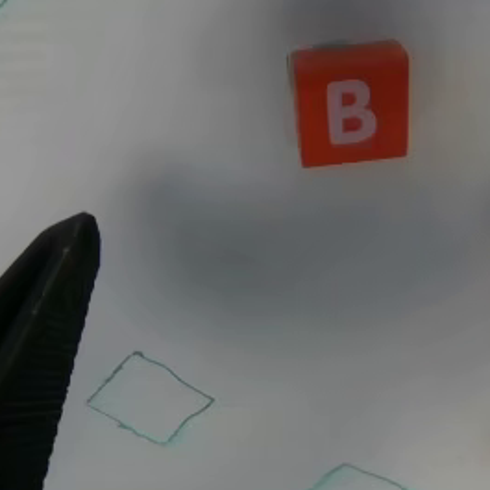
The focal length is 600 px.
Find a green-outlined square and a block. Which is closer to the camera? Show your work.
Green-outlined square: at (145, 398), depth ≈ 23.7 cm
Block: at (350, 80), depth ≈ 15.2 cm
Comparison: 15.2 < 23.7
Answer: block
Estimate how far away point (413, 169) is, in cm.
18.8
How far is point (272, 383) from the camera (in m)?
0.236
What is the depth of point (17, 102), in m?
0.169
